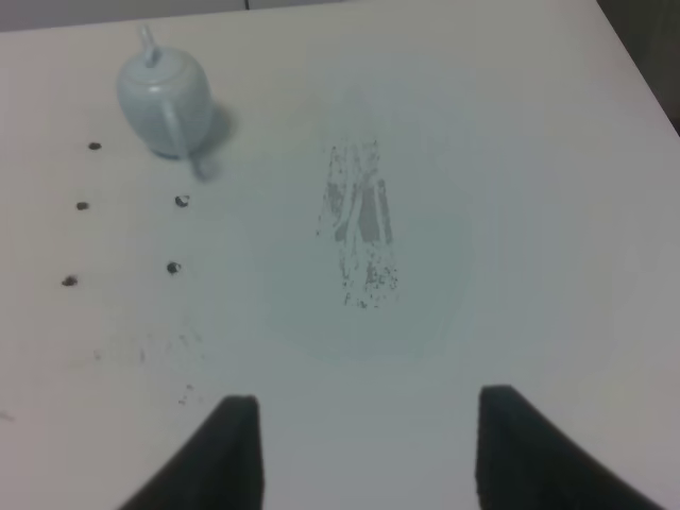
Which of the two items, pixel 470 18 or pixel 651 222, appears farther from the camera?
pixel 470 18

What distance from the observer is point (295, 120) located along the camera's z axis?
0.563 meters

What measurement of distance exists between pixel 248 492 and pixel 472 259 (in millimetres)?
368

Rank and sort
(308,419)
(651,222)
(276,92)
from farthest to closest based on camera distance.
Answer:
(276,92) → (651,222) → (308,419)

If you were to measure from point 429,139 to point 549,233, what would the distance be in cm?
13.2

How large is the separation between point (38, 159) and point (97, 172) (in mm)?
57

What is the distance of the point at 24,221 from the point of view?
1.647 ft

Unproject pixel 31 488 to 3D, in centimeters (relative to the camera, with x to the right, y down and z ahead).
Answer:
(-17.5, 13.1, 36.9)

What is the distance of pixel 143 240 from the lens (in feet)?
1.587

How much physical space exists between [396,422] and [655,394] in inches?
6.05

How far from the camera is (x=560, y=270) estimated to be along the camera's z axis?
444mm

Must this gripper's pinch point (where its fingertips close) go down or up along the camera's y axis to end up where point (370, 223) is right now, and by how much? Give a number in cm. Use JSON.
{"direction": "up", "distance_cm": 5.7}

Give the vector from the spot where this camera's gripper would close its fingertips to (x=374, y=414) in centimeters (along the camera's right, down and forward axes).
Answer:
(1.7, 6.3, 26.4)

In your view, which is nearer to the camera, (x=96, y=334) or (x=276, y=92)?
(x=96, y=334)

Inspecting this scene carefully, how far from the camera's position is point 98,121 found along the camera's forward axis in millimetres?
576

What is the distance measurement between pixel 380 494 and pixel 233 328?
146mm

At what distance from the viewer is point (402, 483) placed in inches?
14.07

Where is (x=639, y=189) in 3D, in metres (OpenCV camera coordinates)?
(0.227, -0.053, 0.489)

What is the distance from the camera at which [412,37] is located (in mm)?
634

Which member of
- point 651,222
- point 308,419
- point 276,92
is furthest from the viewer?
point 276,92

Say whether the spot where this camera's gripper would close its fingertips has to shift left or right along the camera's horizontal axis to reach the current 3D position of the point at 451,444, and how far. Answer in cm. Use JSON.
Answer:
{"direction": "right", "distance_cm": 6.0}

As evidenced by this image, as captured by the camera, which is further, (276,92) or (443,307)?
(276,92)

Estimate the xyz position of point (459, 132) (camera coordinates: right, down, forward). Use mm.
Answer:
(102, -107, 540)

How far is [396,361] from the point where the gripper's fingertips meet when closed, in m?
0.290

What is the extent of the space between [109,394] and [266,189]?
0.196m

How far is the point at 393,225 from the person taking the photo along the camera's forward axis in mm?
478

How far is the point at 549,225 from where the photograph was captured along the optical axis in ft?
1.543
